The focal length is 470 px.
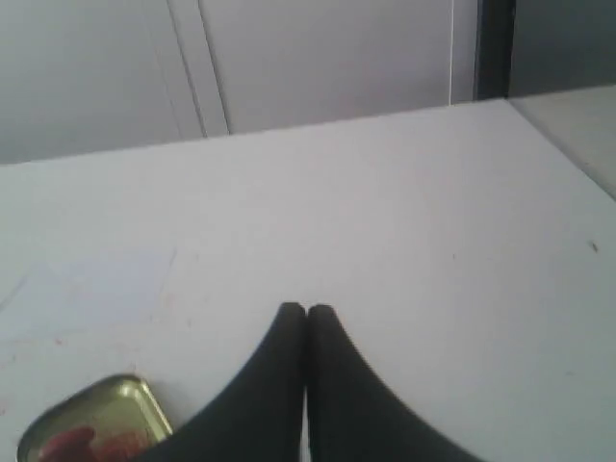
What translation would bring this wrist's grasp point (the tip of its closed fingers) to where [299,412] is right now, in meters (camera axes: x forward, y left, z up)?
(-0.035, 0.001, -0.004)

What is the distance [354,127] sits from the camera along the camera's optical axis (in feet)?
2.314

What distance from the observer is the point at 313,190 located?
56.1cm

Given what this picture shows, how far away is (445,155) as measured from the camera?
590 mm

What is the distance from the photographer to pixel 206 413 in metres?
0.072

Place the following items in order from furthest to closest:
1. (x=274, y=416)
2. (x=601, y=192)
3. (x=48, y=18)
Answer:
(x=48, y=18) → (x=601, y=192) → (x=274, y=416)

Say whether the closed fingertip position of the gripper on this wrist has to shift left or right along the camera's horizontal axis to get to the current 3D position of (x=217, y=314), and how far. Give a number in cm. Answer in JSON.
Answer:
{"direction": "left", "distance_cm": 7.5}

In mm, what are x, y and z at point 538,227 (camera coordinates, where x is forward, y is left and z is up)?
(445, -216, -16)

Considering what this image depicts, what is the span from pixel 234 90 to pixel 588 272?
2.225 feet

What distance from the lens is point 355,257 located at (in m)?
0.443

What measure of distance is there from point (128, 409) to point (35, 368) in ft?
0.341

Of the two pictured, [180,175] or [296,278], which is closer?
[296,278]

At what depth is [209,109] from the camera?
90.4cm

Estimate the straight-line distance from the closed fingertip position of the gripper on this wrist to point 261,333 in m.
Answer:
0.268

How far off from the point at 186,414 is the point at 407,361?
15.7 cm

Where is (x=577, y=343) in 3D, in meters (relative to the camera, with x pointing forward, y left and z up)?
(0.332, -0.188, -0.092)

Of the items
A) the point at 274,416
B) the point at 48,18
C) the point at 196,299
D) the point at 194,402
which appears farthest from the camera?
the point at 48,18

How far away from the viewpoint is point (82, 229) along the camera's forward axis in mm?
555

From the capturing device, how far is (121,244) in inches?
20.29

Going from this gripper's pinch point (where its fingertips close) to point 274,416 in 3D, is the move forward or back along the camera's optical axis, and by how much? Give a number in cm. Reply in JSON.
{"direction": "back", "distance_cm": 5.0}

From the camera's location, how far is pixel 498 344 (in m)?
0.340

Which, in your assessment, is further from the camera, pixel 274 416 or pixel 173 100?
pixel 173 100

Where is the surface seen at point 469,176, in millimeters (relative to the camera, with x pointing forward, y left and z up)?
(540, -184, 39)

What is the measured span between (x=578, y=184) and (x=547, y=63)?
45.9 centimetres

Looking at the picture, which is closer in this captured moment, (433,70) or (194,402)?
(194,402)

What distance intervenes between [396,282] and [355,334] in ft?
0.221

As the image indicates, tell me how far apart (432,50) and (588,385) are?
691mm
